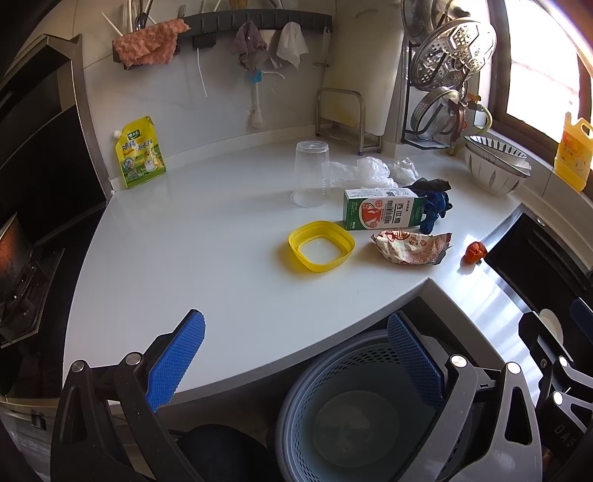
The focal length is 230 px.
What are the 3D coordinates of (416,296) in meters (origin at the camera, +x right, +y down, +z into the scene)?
(0.155, 0.063, 0.260)

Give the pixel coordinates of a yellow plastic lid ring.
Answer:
(321, 246)

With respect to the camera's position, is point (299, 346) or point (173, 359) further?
point (299, 346)

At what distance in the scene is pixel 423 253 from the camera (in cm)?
25.4

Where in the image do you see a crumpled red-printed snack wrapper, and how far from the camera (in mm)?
[410, 247], 264 mm

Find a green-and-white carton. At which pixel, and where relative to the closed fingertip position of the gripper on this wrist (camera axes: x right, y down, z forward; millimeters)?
(384, 213), offset (120, -82, 163)

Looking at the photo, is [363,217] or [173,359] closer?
[173,359]

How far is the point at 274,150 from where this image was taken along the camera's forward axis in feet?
1.90

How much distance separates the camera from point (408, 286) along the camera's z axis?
0.773 feet

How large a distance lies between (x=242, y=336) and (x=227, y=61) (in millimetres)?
632

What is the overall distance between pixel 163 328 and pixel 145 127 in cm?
53.7

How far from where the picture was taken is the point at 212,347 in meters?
0.19

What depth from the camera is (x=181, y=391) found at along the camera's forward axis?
0.15m

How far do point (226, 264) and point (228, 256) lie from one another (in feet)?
0.05

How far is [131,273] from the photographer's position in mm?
261

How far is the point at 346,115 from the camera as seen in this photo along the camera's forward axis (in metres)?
0.52

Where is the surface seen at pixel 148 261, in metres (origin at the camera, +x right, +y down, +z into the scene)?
(-0.216, 0.019, 0.278)

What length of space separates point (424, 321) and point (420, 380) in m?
0.25

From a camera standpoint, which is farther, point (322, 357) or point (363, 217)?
point (363, 217)

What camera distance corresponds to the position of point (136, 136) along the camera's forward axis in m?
0.44

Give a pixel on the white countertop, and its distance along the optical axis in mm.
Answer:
(167, 237), 316 mm
